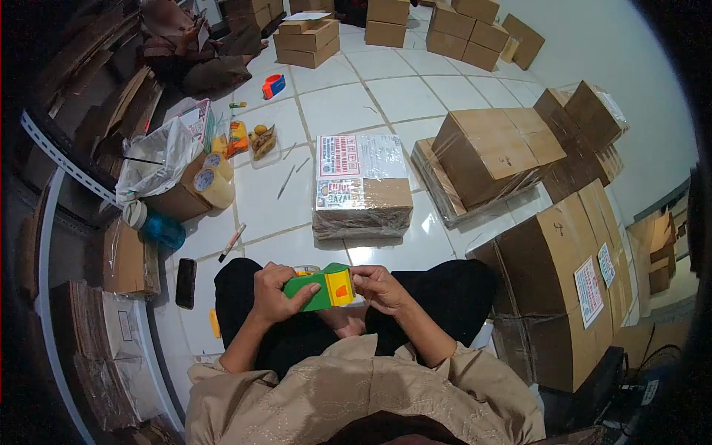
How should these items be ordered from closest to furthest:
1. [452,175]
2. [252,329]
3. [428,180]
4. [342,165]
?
[252,329] < [342,165] < [452,175] < [428,180]

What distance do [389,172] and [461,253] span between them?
34.9 centimetres

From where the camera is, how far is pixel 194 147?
1.837 feet

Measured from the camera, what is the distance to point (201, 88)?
83.6 centimetres

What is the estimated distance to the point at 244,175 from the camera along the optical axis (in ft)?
2.366

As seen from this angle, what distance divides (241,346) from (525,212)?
3.170ft

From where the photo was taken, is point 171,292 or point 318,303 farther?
point 171,292

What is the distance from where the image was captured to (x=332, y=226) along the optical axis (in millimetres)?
552

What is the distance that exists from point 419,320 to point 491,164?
0.395 m

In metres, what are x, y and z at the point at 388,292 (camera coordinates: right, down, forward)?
(0.052, 0.119, 0.366)

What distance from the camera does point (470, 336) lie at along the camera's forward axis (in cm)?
46.5

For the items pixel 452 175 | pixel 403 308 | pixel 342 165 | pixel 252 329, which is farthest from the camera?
pixel 452 175

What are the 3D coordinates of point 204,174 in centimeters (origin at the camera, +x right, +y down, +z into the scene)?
(-48.4, -14.7, 59.8)

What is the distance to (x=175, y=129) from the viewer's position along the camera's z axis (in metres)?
0.464

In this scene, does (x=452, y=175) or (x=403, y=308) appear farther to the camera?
(x=452, y=175)

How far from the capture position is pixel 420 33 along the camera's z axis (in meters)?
1.238

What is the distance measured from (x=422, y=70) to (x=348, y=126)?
24.96 inches

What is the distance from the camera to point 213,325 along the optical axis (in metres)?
0.542

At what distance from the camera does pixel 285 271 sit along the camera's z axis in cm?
32.7

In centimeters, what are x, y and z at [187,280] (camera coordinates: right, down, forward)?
(-54.3, 19.1, 56.6)

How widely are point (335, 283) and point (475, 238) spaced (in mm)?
545

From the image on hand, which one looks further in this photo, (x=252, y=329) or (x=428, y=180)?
(x=428, y=180)

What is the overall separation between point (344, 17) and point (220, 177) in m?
1.538
